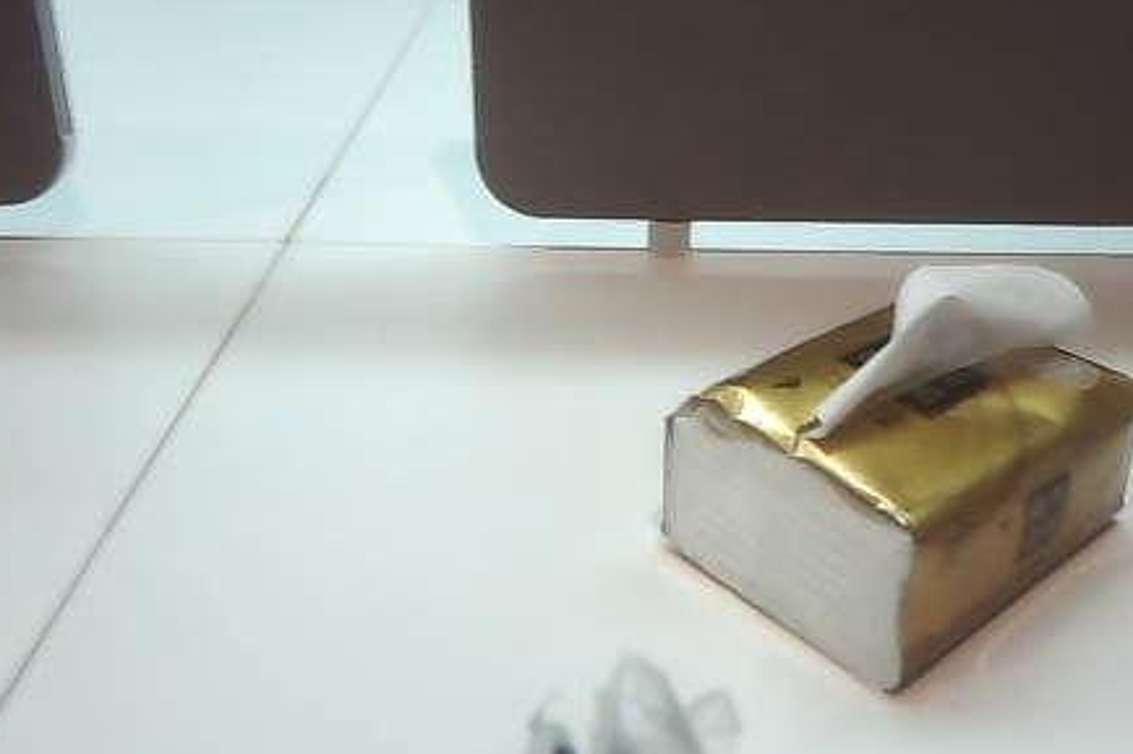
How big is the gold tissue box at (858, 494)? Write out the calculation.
Actual size: about 13.2 cm
Edge pixels: (739, 590), (1038, 351)
Apparent size = sqrt((1038 - 739)^2 + (590 - 351)^2) = 383 px
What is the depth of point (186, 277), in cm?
57.8
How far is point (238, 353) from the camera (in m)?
0.513
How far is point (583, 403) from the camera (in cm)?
48.8
